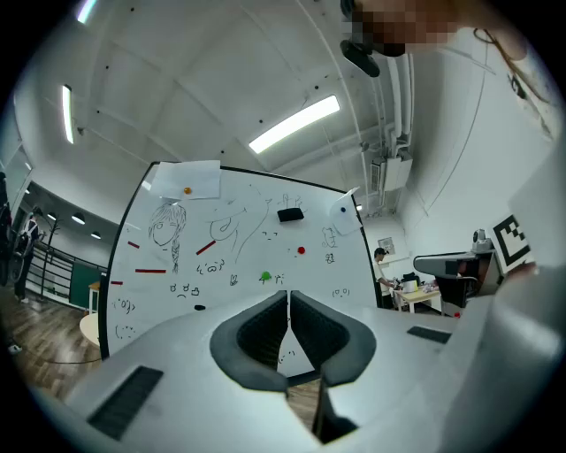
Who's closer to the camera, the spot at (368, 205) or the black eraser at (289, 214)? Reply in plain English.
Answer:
The nearer to the camera, of the spot at (368, 205) and the black eraser at (289, 214), is the black eraser at (289, 214).
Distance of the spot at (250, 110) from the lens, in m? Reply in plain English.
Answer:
The scene depth at the spot at (250, 110) is 1.76 m.
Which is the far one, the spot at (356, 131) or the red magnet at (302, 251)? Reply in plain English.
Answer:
Of the spot at (356, 131) and the red magnet at (302, 251), the one sitting further away is the spot at (356, 131).
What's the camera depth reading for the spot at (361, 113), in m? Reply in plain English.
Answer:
The estimated depth of the spot at (361, 113) from the camera is 1.67 m.
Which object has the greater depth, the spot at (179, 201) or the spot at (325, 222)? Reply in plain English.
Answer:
Of the pair the spot at (179, 201) and the spot at (325, 222), the one farther out is the spot at (325, 222).
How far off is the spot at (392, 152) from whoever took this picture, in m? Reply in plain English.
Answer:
The z-distance from the camera to the spot at (392, 152) is 1.77 m.
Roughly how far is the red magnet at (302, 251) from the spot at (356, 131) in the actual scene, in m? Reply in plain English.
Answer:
Going straight from the red magnet at (302, 251) to the spot at (356, 131) covers 2.00 m.
